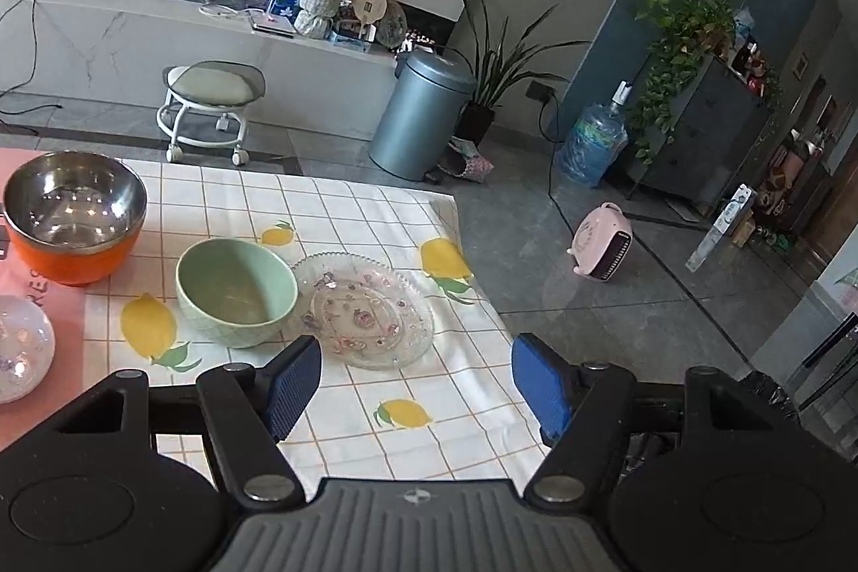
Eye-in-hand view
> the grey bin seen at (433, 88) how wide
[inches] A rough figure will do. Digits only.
9
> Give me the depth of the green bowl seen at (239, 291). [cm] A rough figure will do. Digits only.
39
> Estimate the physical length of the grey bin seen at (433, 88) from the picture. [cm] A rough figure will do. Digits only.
41
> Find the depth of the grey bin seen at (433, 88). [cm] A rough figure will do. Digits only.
144
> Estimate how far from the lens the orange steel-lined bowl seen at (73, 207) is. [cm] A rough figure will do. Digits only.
33
